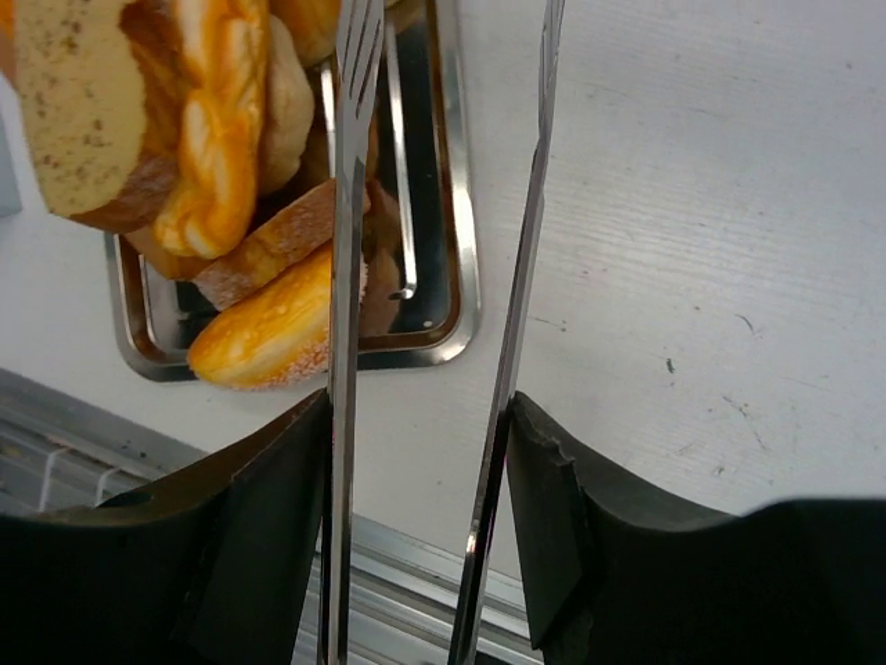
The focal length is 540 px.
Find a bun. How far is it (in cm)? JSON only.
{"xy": [266, 342], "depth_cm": 29.2}
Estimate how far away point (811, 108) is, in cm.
27.5
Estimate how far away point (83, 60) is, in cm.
24.7
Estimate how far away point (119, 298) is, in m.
0.379
